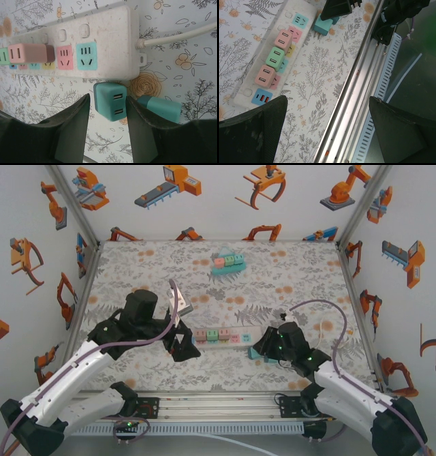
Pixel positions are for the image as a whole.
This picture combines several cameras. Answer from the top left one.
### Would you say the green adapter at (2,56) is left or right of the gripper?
Left.

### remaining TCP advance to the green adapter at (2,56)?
7.1 centimeters.

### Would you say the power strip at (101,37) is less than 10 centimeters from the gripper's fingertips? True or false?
True.

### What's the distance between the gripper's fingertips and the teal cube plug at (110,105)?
1.0 centimeters.

